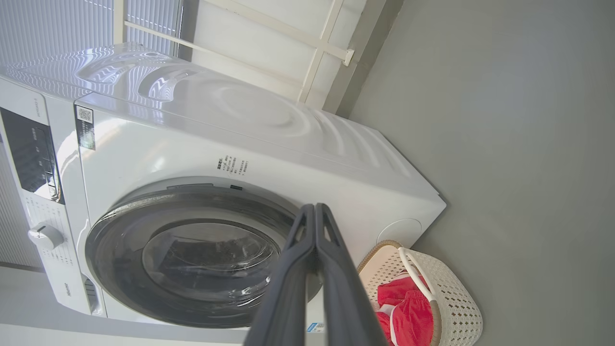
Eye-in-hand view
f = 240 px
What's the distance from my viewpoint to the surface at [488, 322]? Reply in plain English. Roughly 37.5 cm from the viewpoint.
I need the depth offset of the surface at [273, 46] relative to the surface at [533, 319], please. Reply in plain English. The gap is 69.8 cm.
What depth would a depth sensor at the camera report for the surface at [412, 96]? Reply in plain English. The depth is 72.4 cm.
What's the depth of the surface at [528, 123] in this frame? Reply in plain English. About 39.1 cm from the camera.
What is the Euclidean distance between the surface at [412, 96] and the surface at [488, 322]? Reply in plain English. Approximately 60.2 cm.
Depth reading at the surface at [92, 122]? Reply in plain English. Depth: 30.6 cm.
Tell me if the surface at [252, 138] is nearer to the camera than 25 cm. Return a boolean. False
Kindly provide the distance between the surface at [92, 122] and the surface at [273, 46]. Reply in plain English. The distance is about 88.0 cm.
